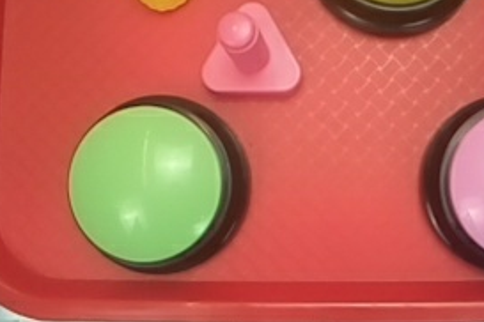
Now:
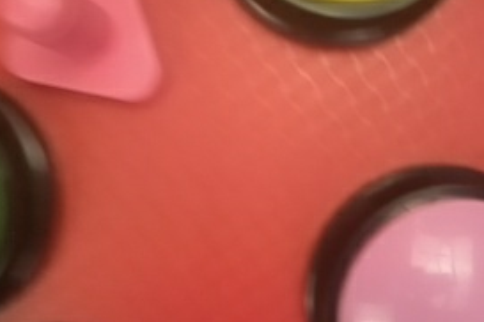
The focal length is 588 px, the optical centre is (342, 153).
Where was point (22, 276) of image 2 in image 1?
[235, 218]
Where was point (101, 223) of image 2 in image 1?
[278, 177]
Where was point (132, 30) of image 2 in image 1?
[278, 48]
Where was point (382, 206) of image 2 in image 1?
[460, 124]
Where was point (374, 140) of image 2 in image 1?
[445, 90]
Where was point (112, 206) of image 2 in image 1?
[283, 165]
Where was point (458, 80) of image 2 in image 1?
out of view
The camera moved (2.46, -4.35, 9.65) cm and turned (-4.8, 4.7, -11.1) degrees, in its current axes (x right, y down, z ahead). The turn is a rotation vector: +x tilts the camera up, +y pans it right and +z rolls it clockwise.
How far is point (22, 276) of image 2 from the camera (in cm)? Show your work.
Same point in image 1: (235, 218)
Lens distortion: too large to triangulate
Estimated depth ≈ 18.1 cm
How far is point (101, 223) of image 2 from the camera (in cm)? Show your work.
Same point in image 1: (278, 177)
Lens distortion: small
With the camera's turn undone = (278, 177) rotated by (4.8, -4.7, 11.1) degrees = (230, 110)
Shift in x = 230 - 101 = 129 px
Pixels from centre = 230 - 342 = -112 px
Depth = (focal length · move right - pixels from centre · move ahead) / shift = (588 · 2.46 - (-112) · 9.65) / 129 = (1446.48 - (-1080.8)) / 129 = 2527.28 / 129 = 19.6 cm
